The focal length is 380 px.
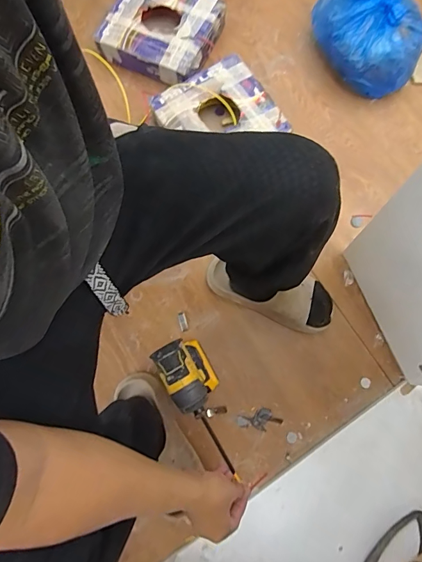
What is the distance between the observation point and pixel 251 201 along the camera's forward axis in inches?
16.73

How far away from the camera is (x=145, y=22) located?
96.5 centimetres

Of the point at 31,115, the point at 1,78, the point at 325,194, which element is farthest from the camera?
the point at 325,194

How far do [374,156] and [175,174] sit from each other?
0.699 m

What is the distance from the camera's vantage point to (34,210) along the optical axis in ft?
1.080

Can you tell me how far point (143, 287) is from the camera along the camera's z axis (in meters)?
0.920

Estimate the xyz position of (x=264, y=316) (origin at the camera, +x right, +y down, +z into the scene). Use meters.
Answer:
(0.124, 0.079, 0.888)

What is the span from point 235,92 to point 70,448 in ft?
2.692

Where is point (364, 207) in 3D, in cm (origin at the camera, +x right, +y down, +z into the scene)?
(38.5, -18.5, 92.0)

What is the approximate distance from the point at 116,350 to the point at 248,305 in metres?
0.314

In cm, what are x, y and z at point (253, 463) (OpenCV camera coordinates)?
(9.1, 37.7, 83.9)

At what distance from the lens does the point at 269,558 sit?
79.8cm

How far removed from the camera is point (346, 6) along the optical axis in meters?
0.838

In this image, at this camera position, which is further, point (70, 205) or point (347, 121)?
point (347, 121)

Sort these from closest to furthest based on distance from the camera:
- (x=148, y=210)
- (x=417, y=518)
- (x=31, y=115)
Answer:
1. (x=31, y=115)
2. (x=148, y=210)
3. (x=417, y=518)

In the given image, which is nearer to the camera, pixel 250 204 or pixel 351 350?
pixel 250 204

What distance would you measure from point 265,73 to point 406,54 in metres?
0.359

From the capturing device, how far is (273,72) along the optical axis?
987 millimetres

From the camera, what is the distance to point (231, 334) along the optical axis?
0.889 meters

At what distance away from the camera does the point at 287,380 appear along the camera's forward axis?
86.6 cm

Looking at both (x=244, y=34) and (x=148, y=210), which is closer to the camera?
(x=148, y=210)

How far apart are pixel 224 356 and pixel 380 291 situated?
382mm

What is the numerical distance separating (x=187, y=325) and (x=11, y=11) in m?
0.742
